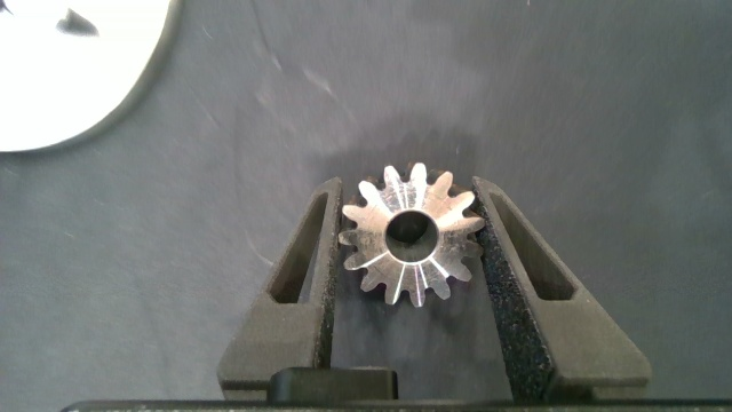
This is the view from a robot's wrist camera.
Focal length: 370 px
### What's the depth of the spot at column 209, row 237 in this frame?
The camera sees the spot at column 209, row 237 at a depth of 14.2 cm.

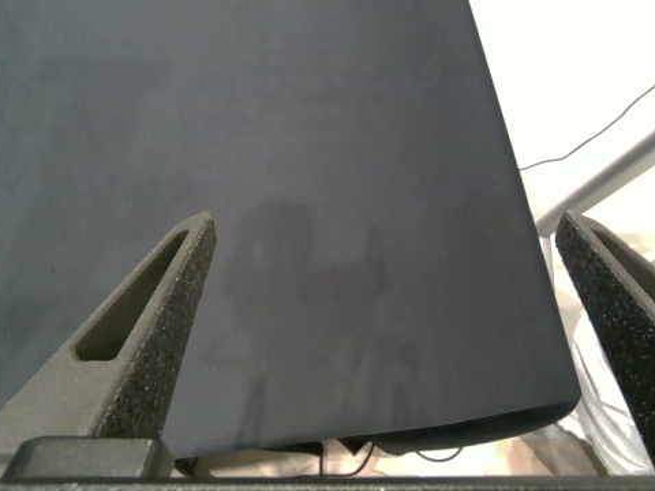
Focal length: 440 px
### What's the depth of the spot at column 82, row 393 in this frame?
The camera sees the spot at column 82, row 393 at a depth of 7.1 cm.

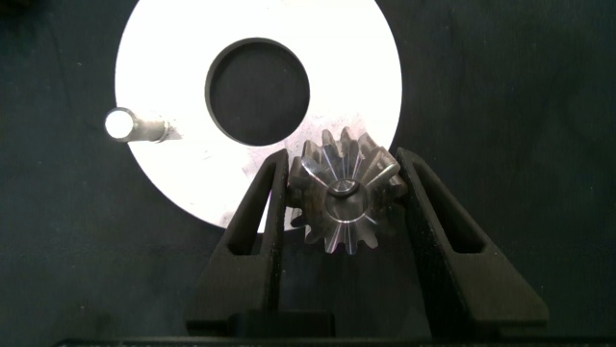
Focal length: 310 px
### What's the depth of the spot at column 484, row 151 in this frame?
The camera sees the spot at column 484, row 151 at a depth of 15.5 cm.

